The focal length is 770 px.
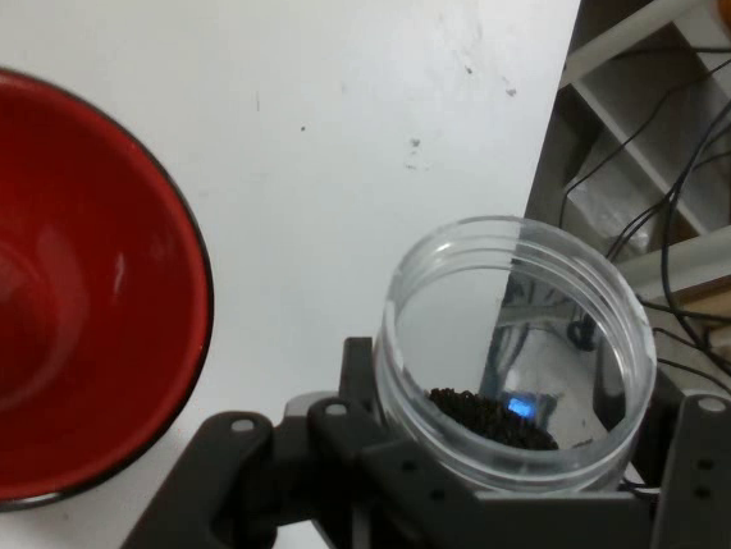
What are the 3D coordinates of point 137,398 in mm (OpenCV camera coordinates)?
(-86, 47, 293)

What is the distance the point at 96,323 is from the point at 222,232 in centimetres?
9.0

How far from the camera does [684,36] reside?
1.22 meters

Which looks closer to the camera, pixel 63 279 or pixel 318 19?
pixel 63 279

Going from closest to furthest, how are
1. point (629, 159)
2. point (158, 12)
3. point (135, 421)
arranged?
point (135, 421) → point (158, 12) → point (629, 159)

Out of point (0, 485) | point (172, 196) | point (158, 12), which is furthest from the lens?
point (158, 12)

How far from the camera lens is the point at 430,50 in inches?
21.68

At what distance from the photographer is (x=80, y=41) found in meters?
0.37

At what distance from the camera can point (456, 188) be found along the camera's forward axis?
52.4 centimetres

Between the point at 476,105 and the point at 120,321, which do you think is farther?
the point at 476,105

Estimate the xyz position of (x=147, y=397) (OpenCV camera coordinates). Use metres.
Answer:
(-0.082, 0.046, 0.291)

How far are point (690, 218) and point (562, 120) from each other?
34.0 centimetres

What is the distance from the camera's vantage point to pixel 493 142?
567 millimetres

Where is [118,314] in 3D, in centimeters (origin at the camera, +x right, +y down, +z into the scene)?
(-10.3, 1.7, 32.4)

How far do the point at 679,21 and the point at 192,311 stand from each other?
3.699 ft

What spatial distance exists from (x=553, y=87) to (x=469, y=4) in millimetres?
103

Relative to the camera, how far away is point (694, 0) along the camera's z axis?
1120 millimetres

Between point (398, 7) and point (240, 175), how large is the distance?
207 millimetres

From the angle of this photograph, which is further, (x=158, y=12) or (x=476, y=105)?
(x=476, y=105)

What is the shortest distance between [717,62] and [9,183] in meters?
1.20

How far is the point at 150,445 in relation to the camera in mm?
274

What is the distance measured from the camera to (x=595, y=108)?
1366 millimetres

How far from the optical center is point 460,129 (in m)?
0.55
